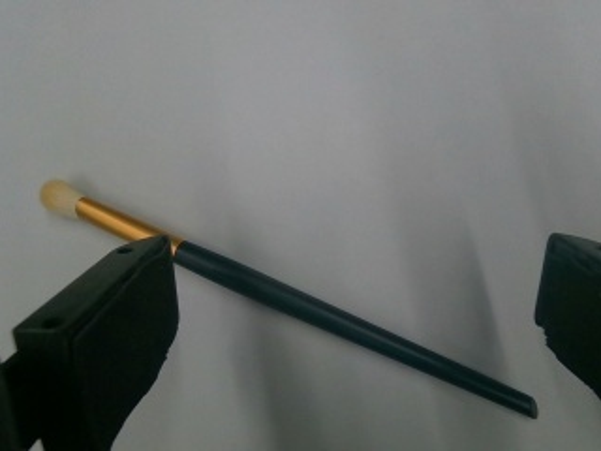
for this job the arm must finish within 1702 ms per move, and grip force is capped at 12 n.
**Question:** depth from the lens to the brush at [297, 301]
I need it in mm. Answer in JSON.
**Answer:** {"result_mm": 117}

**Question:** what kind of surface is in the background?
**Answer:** a plain pale grey surface

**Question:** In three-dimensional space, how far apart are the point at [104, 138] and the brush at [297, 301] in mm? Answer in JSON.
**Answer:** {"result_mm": 84}

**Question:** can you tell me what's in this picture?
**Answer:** a slim makeup-style brush with a dark handle lies across a plain pale surface, with black gripper fingers at either side.

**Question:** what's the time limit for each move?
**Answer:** each move has to finish within 1702 ms.

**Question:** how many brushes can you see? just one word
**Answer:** one

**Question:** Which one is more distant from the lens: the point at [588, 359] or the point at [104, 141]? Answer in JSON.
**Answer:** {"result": "point at [104, 141]"}

